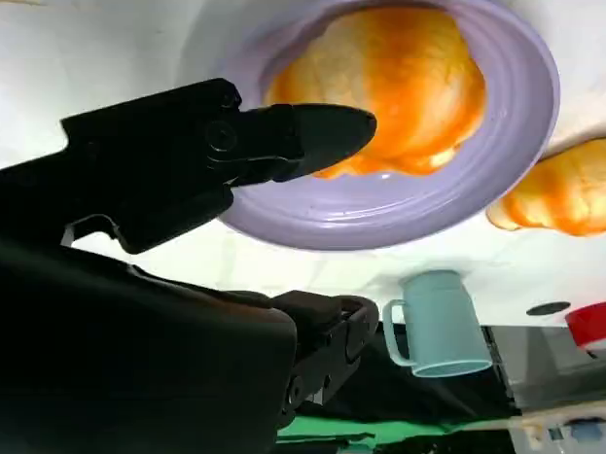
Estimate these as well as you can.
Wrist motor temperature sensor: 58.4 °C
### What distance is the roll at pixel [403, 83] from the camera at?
0.142 metres

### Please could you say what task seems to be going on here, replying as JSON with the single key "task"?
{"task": "picking up or placing bread on a purple plate"}

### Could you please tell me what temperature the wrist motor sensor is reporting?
The wrist motor sensor is reporting 58.4 °C.

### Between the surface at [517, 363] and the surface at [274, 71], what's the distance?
2.022 metres

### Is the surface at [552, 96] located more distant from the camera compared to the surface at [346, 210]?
Nope

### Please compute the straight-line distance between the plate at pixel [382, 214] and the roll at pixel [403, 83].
0.145 metres

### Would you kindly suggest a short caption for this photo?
Robot gripper over a tabletop with toy-like food

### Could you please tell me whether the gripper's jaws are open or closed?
The gripper's jaws are open.

